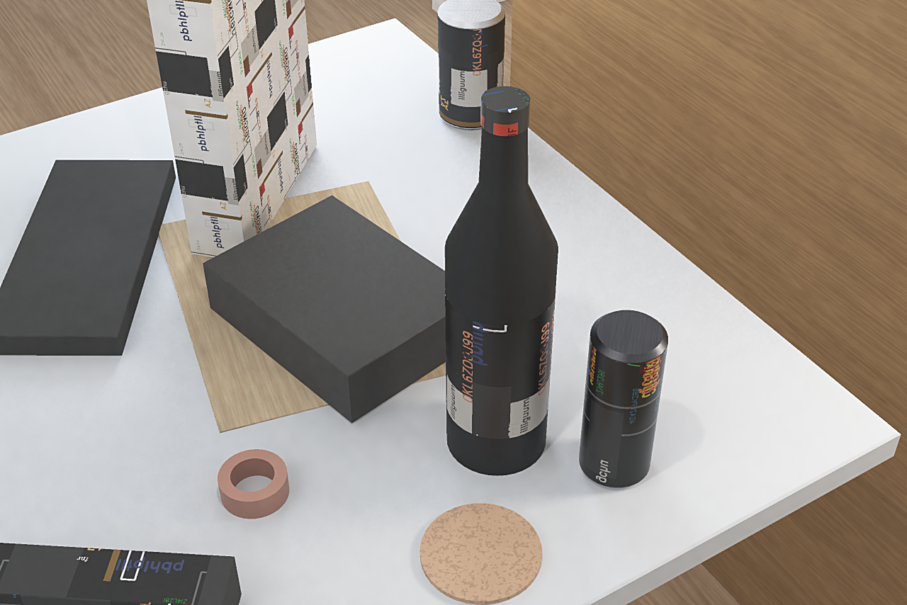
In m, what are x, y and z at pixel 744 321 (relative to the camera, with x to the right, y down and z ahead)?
(0.246, 0.016, 1.067)

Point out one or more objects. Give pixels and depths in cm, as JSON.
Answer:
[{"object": "can", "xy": [468, 58], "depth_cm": 123.0}, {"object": "box", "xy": [335, 304], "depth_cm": 100.4}]

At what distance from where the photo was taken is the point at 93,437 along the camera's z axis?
38.11 inches

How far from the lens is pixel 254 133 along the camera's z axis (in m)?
1.093

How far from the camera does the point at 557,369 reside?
102.3 centimetres

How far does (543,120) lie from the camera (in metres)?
1.603

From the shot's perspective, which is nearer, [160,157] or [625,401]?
[625,401]

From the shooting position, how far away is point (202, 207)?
3.592ft

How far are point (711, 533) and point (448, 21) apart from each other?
571 millimetres

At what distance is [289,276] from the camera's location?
1.031 m

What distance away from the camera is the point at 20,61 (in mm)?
2635

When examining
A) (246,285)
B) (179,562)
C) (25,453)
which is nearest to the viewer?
(179,562)

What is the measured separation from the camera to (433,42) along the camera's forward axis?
8.825 ft

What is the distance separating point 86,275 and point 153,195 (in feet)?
0.402

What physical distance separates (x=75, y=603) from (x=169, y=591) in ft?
0.199

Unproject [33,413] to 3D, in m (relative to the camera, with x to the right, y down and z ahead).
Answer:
(-0.328, 0.087, 0.988)

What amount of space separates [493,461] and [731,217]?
0.532 meters

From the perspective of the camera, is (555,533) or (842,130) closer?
(555,533)
